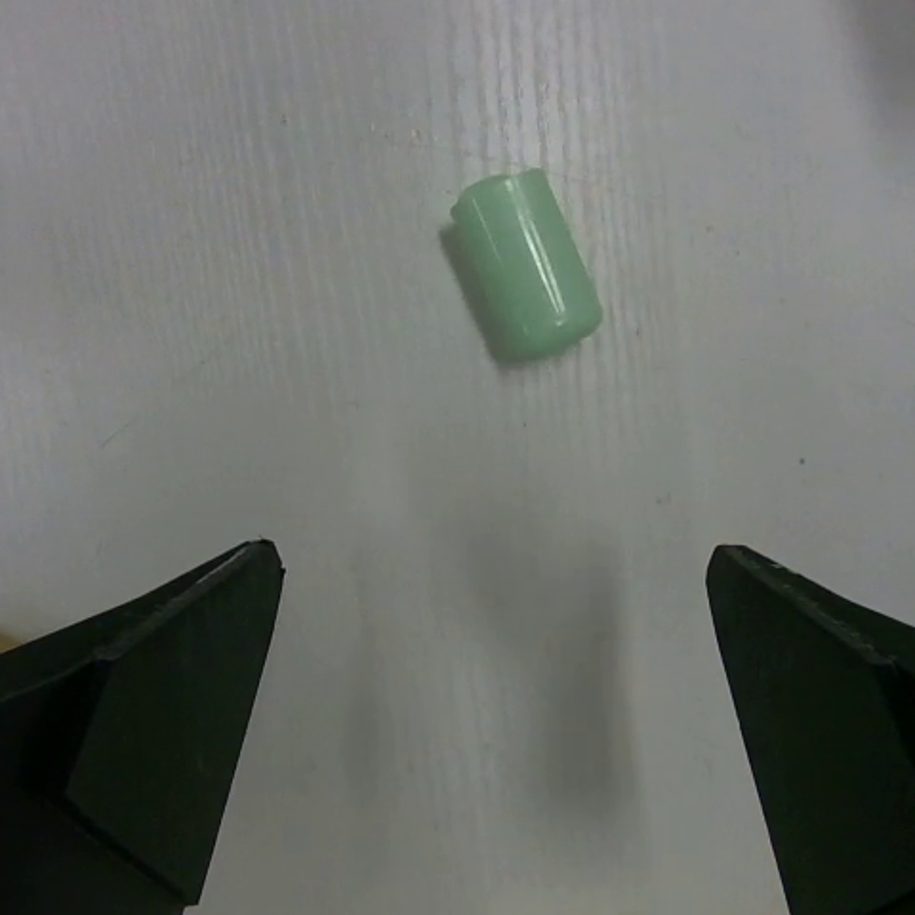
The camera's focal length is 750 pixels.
Is the gripper to the left of the green marker seen at (540, 309) in the image?

Yes

Estimate how much forward motion is left before the fingertips draw level with the green marker seen at (540, 309). [cm] Just the number.

5.9

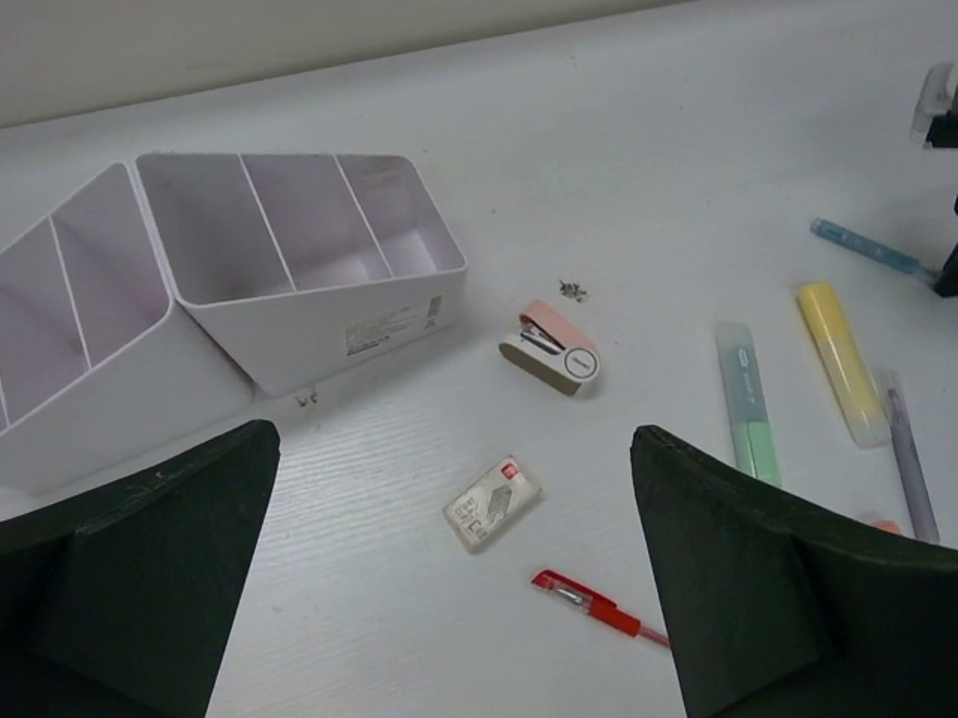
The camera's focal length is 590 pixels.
Is the gripper to the left of the yellow marker seen at (819, 305) in the image?

Yes

Estimate how much forward motion is left before the fingertips draw level with the green marker seen at (753, 445). [cm] Just the number.

11.6

